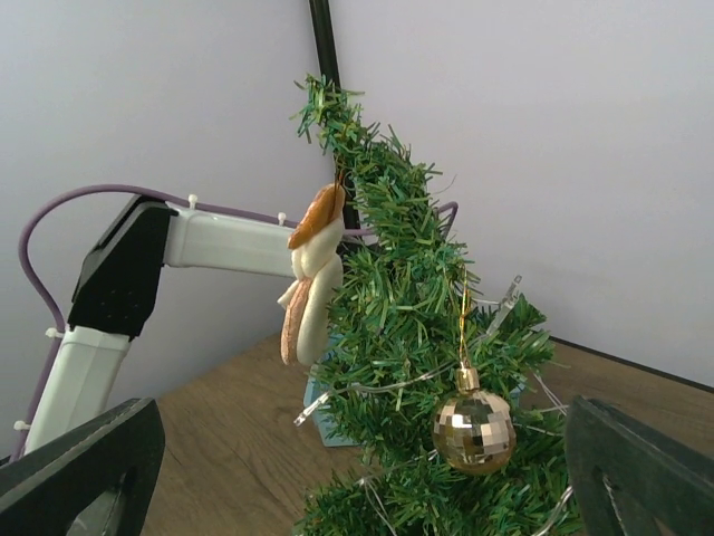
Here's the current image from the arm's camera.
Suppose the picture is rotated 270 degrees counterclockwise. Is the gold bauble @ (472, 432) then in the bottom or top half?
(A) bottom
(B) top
A

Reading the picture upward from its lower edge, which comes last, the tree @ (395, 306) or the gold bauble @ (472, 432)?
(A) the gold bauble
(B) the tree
B

